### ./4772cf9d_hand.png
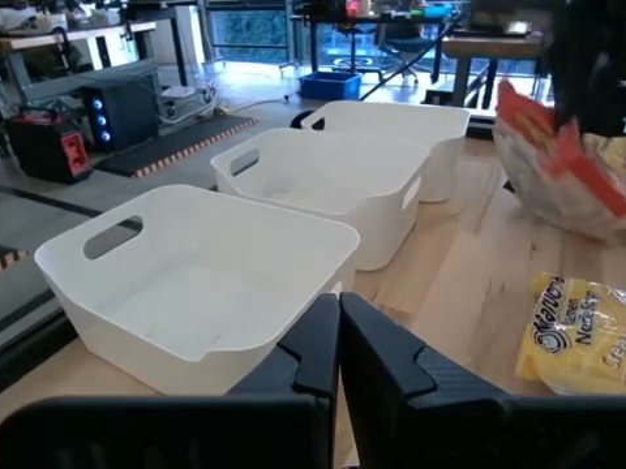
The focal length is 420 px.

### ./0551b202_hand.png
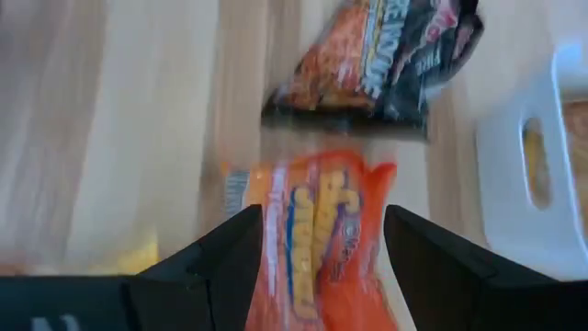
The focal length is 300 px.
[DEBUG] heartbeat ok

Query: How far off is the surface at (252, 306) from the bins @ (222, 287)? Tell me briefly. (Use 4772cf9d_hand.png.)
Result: Looks like 39mm.
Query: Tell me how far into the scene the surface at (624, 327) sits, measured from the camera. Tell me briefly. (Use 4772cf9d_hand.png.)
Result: 263mm from the camera.
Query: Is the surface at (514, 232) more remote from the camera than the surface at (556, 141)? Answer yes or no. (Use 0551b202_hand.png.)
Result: yes
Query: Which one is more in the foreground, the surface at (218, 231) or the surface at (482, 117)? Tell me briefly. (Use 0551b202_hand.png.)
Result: It's the surface at (218, 231).
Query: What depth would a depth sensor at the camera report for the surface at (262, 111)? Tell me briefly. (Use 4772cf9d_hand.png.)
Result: About 3786mm.
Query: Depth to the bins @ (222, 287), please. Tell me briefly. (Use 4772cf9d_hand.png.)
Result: About 361mm from the camera.
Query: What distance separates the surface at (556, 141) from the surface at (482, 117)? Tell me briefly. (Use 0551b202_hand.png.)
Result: Close to 75mm.
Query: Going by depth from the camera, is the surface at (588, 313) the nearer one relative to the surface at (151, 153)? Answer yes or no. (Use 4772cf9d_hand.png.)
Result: yes
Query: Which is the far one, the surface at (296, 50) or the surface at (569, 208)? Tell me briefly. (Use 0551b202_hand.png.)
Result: The surface at (296, 50) is deeper.
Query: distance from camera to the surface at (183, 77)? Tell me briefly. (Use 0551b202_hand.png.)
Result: It's roughly 231mm from the lens.
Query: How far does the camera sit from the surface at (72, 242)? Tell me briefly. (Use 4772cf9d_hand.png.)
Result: I'd estimate 306mm.
